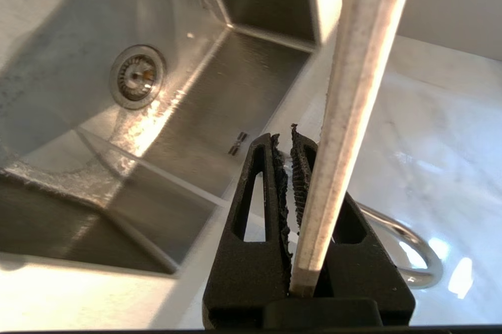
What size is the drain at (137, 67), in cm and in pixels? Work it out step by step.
True size ~ 11.3 cm
Edges: (132, 108), (141, 45)
Size in pixels = sqrt((141 - 132)**2 + (108 - 45)**2) = 64 px
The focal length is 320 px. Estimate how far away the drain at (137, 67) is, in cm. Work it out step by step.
Distance = focal length * true size / size in pixels = 320 * 11.3 / 64 = 56.5 cm
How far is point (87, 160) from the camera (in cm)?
53.9
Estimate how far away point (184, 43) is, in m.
0.62
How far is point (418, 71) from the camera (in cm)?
68.1
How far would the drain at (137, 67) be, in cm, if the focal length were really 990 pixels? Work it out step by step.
Distance = focal length * true size / size in pixels = 990 * 11.3 / 64 = 174.8 cm
